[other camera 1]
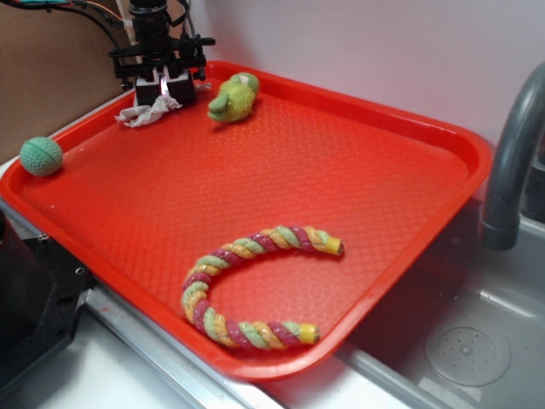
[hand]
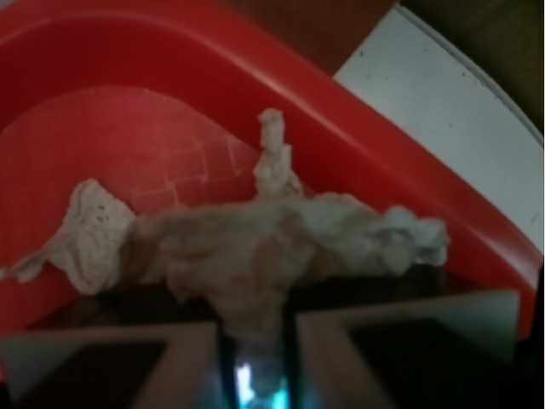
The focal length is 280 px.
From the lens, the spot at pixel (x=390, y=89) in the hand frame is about 3.0 inches away.
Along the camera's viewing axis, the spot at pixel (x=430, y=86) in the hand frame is 3.1 inches out.
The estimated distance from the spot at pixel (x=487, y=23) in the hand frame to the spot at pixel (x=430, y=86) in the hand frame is 0.9 inches.
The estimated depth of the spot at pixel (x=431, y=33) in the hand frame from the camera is 3.1 inches.
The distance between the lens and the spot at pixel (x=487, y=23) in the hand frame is 2.7 inches.
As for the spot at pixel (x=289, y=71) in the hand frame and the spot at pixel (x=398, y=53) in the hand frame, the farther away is the spot at pixel (x=398, y=53) in the hand frame.
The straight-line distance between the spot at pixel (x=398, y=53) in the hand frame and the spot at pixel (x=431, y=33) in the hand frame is 0.6 inches.
